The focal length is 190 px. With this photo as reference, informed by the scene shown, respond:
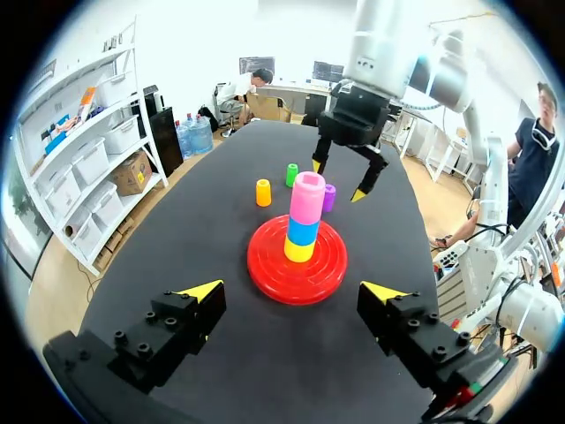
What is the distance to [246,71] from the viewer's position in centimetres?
234.2

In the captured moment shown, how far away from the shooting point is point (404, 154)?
97.08 inches

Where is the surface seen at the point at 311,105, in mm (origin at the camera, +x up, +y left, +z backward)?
(1517, -276, -2226)

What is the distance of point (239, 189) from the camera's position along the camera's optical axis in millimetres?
440

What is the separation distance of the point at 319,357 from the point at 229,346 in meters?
0.127

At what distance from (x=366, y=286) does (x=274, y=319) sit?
198 mm

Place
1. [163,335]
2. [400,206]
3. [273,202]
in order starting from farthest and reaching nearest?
1. [400,206]
2. [273,202]
3. [163,335]

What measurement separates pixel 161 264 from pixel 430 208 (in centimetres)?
213.5

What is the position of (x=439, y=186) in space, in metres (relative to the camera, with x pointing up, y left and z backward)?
(0.397, -2.011, -1.916)

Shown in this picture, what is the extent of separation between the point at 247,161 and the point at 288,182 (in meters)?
0.171

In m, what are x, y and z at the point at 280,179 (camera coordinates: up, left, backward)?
(0.095, 0.028, -0.479)

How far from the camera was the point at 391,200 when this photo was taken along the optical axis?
1.516ft

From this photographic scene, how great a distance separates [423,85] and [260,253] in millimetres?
3269

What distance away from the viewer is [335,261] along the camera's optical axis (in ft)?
0.965

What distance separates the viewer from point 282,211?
1.305 ft

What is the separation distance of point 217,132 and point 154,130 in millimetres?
1191

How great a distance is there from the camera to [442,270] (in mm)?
422

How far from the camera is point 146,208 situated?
1.275m

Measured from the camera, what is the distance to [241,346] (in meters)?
0.207

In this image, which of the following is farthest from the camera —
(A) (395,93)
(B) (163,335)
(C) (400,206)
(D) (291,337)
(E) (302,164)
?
(E) (302,164)

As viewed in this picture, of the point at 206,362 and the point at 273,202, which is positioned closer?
the point at 206,362

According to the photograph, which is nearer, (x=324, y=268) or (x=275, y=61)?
(x=324, y=268)

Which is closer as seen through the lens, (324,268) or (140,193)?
(324,268)
